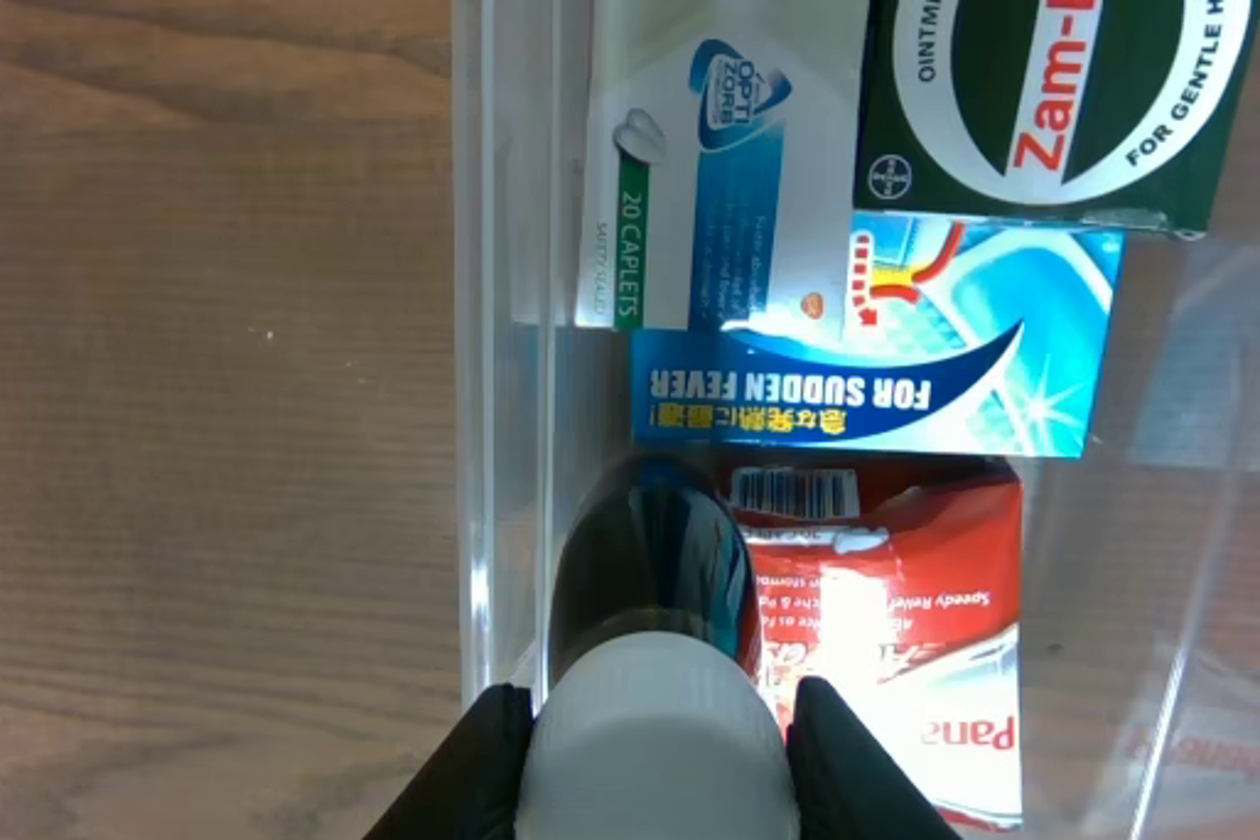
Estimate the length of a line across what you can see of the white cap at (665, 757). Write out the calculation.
Real span ≈ 2.6 cm
Edges: (529, 757), (784, 757)
Span in pixels = 784 - 529 = 255 px
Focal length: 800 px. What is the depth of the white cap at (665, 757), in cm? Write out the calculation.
Distance from the camera = focal length × real span / span in pixels = 800 × 2.6 / 255 = 8.2 cm
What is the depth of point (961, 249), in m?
0.163
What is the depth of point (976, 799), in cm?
19.0
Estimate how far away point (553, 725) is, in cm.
8.2
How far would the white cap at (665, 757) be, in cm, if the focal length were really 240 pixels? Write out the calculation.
Distance from the camera = focal length × real span / span in pixels = 240 × 2.6 / 255 = 2.4 cm
